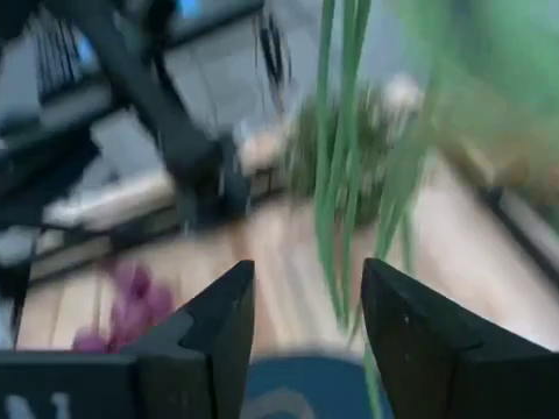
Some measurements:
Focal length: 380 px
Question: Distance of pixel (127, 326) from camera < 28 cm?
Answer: nope

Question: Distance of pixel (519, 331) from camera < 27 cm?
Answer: nope

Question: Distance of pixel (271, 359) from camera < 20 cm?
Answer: nope

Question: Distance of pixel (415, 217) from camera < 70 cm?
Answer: yep

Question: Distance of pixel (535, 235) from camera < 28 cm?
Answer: nope

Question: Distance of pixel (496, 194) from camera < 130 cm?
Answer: yep

